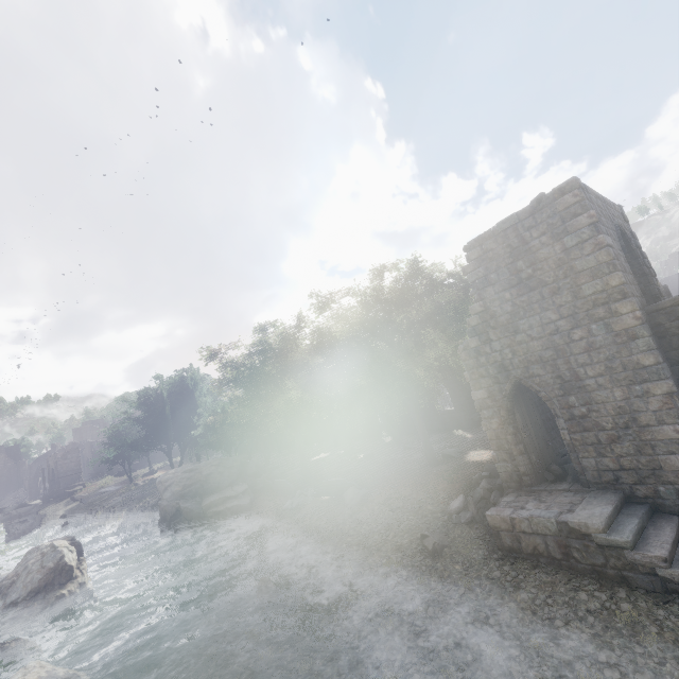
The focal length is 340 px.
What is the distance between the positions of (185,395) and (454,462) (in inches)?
1237

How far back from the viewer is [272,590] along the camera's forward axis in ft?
44.1

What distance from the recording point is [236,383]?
77.8 ft

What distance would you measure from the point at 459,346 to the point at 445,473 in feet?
24.6

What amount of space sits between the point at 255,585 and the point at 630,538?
45.3ft

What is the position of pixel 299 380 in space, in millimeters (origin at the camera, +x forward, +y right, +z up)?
(21250, -2490, -2557)

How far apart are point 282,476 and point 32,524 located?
118ft

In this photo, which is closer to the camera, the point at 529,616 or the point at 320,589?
the point at 529,616

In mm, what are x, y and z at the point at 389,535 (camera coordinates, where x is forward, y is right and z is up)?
(14500, 2152, -8360)

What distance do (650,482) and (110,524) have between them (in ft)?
124

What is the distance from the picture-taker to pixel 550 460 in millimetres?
13266

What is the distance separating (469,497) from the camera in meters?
14.6

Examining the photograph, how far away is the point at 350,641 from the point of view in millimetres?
10086

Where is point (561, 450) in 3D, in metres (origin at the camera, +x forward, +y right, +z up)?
(14.65, 9.59, -4.78)

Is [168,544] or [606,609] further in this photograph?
[168,544]

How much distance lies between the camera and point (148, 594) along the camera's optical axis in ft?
57.2

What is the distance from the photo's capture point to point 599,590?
8.81 metres

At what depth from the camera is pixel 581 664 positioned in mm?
7379

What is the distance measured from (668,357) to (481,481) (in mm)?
8407

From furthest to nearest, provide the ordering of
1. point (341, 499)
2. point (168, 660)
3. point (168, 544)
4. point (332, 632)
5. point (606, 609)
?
1. point (168, 544)
2. point (341, 499)
3. point (168, 660)
4. point (332, 632)
5. point (606, 609)

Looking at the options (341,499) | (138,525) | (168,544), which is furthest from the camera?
(138,525)

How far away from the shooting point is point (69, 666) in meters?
12.2

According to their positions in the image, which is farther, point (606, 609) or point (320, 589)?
point (320, 589)
